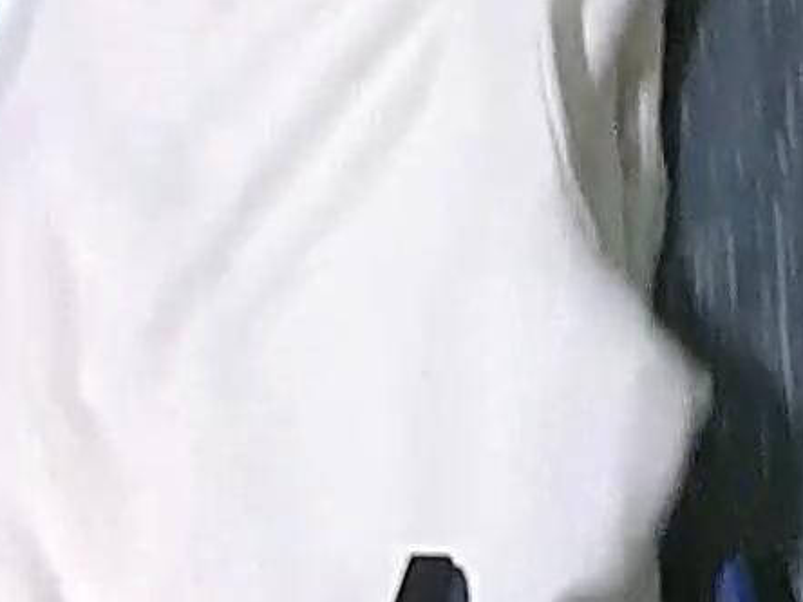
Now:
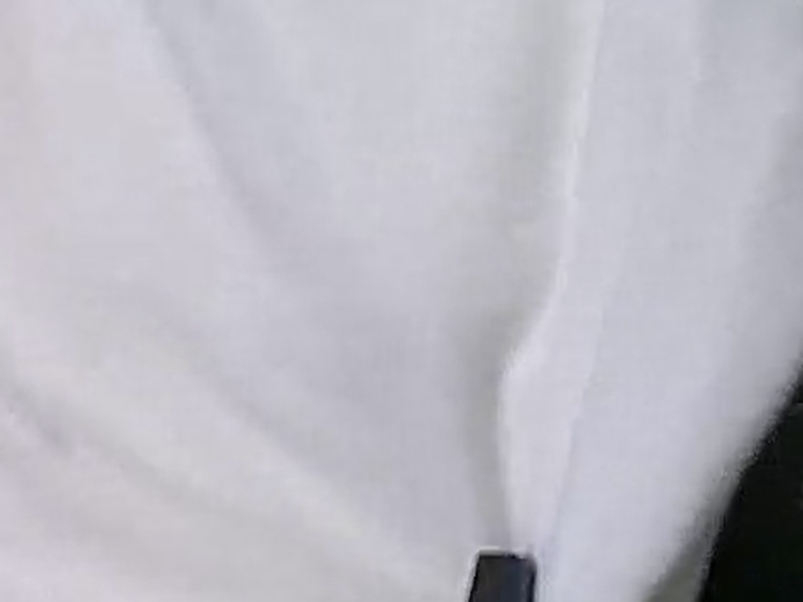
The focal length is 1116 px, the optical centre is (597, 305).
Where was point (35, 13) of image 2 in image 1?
[100, 403]
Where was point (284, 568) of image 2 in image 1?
out of view
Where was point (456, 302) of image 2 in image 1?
out of view
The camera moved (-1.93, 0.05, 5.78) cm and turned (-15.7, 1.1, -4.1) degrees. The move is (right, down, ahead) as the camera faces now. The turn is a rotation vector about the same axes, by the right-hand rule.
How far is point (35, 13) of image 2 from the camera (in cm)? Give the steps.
In image 1: (100, 403)
Lens distortion: too large to triangulate
Depth ≈ 16.8 cm
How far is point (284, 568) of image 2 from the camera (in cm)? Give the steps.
In image 1: out of view, so can't triangulate
Depth ≈ 14.4 cm
